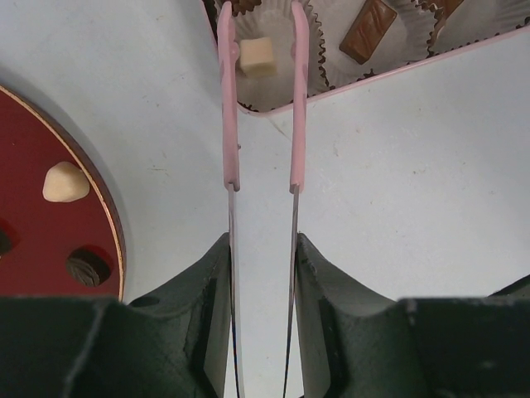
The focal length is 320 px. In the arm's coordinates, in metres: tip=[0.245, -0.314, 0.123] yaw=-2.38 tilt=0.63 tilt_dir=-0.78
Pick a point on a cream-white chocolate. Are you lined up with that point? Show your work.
Cream-white chocolate: at (255, 56)
Where the gripper would land if lowered straight down: (268, 189)
Gap right in the image ≈ -0.006 m
Gap up in the image ≈ 0.090 m
Image right, in the arm's axes = (cos(yaw), sin(yaw)) = (cos(-2.38), sin(-2.38)) = (-0.724, -0.690)
Image up, in the arm's axes = (-sin(yaw), cos(yaw)) = (0.690, -0.724)
Move = gap right · image right + gap up · image up = -0.006 · (-0.724, -0.690) + 0.090 · (0.690, -0.724) = (0.066, -0.061) m
Target = tip + move = (0.245, -0.314) + (0.066, -0.061) = (0.311, -0.375) m
Length of the move = √(0.066² + (-0.061)²) = 0.090 m
Lined up (within 0.02 m)? 0.090 ≥ 0.02, so no
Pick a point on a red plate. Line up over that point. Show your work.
Red plate: at (33, 240)
Where the gripper would land if lowered straight down: (268, 189)
Gap right in the image ≈ -0.198 m
Gap up in the image ≈ -0.043 m
Image right, in the arm's axes = (cos(yaw), sin(yaw)) = (cos(-2.38), sin(-2.38)) = (-0.724, -0.690)
Image up, in the arm's axes = (-sin(yaw), cos(yaw)) = (0.690, -0.724)
Move = gap right · image right + gap up · image up = -0.198 · (-0.724, -0.690) + (-0.043) · (0.690, -0.724) = (0.114, 0.168) m
Target = tip + move = (0.245, -0.314) + (0.114, 0.168) = (0.359, -0.146) m
Length of the move = √(0.114² + 0.168²) = 0.203 m
Lined up already (within 0.02 m)? 0.203 ≥ 0.02, so no
